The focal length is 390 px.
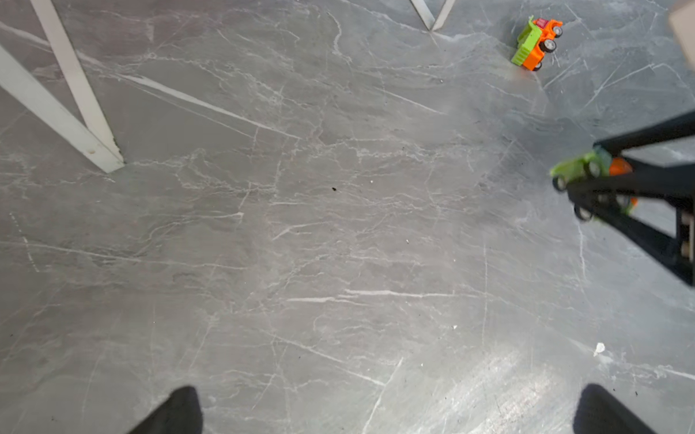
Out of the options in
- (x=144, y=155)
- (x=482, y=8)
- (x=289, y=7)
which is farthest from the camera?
(x=482, y=8)

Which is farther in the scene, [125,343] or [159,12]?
[159,12]

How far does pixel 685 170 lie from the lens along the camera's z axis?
0.17 metres

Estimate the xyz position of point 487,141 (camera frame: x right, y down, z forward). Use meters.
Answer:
(0.126, -0.064, 0.332)

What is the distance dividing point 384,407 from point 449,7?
30.2 cm

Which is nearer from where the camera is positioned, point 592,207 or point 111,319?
point 592,207

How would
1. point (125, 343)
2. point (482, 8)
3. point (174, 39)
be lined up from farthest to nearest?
point (482, 8)
point (174, 39)
point (125, 343)

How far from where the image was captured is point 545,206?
1.068 feet

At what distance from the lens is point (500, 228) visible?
0.32 m

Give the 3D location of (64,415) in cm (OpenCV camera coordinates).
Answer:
(-16.0, 10.6, 25.2)

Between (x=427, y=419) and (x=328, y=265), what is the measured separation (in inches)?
4.81

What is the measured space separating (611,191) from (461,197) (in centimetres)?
12.7

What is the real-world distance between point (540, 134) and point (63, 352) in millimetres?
388

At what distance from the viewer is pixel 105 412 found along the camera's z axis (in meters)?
0.26

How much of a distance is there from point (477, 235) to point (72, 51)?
0.33 metres

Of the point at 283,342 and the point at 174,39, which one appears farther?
the point at 174,39

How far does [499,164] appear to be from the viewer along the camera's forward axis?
0.33 m

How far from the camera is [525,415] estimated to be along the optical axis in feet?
0.94

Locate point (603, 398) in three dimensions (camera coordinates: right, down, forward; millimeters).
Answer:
(57, 37, 82)

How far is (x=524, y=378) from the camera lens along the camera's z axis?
291 millimetres

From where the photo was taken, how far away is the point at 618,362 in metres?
0.30

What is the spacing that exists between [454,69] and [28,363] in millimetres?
362

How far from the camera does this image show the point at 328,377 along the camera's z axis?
0.27m
